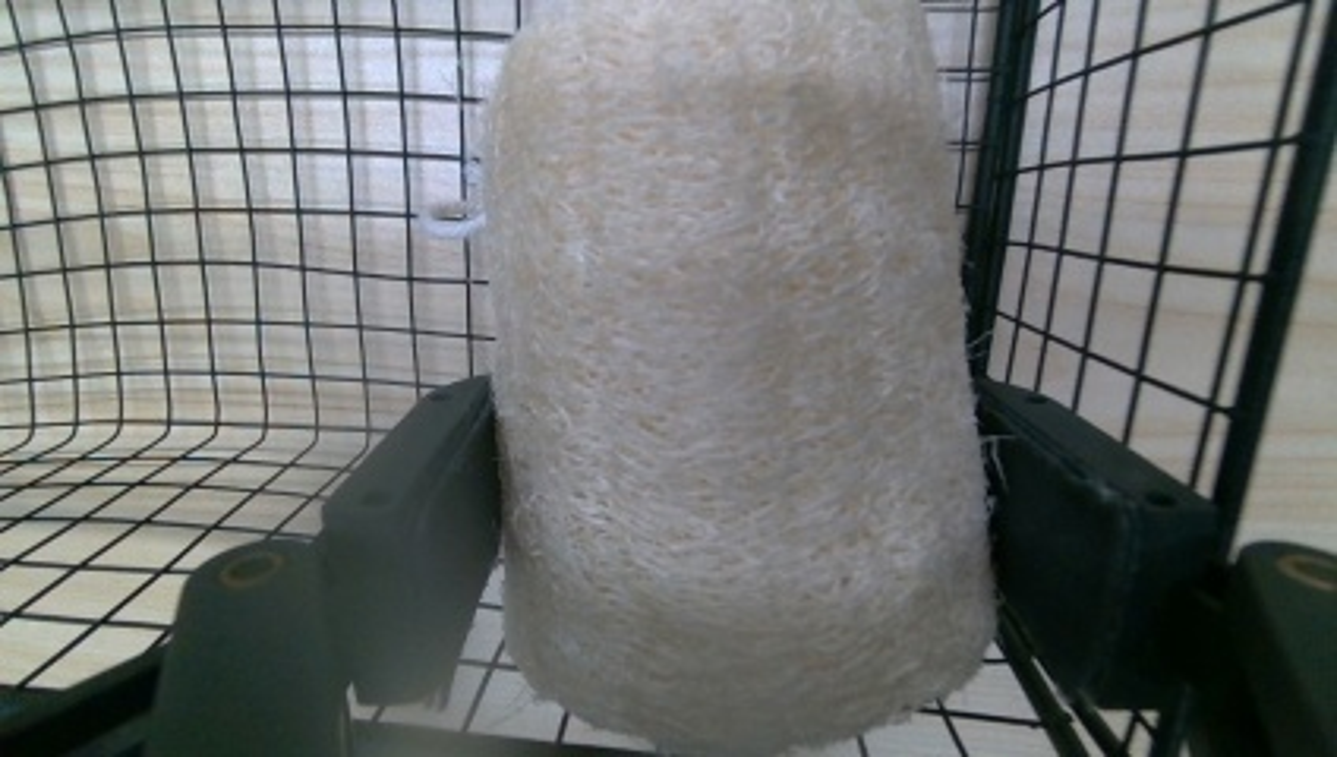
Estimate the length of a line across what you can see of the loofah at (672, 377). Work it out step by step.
Actual span ≈ 5.4 cm
Opposite edges: (497, 389), (966, 359)
Span in pixels = √((966 - 497)² + (389 - 359)²) = 470 px
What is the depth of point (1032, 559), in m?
0.079
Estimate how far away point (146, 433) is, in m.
0.175
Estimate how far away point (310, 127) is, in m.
0.152
